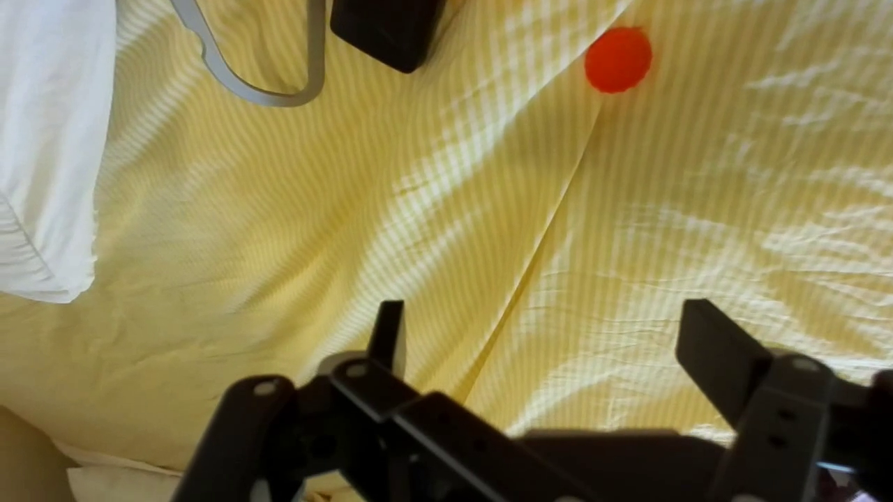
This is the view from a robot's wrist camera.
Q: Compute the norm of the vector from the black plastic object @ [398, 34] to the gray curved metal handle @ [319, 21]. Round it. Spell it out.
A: six centimetres
